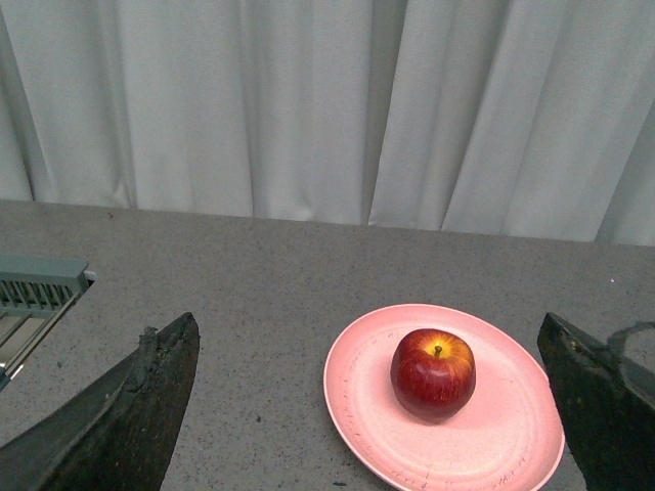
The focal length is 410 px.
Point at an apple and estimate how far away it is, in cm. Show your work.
Position in the image: (433, 372)
Endpoints: (433, 328), (433, 415)
Span in pixels = 415 - 328 = 87 px
Physical span: about 7.7 cm
Distance = focal length * physical span / span in pixels = 410 * 7.7 / 87 = 36.3 cm
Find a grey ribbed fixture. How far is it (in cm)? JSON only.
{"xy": [36, 292], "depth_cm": 57.9}
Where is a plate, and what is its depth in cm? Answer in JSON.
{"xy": [512, 430], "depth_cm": 38.2}
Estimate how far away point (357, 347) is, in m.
0.449
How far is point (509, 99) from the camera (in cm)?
57.0
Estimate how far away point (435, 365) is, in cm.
35.6
